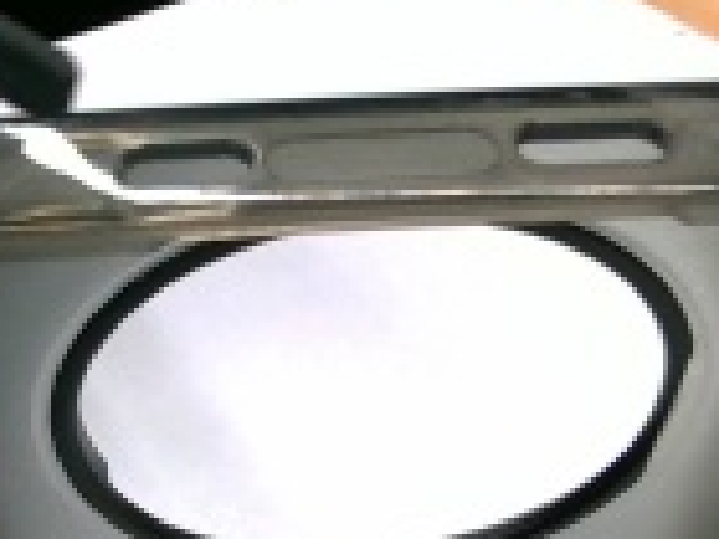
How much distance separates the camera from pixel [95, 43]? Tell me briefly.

Looks like 0.600 m.

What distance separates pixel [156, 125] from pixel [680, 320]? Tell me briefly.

My estimate is 0.035 m.

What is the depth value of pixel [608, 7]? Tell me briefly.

Somewhere near 0.597 m.

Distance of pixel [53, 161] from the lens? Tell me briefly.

The camera is 0.064 m from pixel [53, 161].

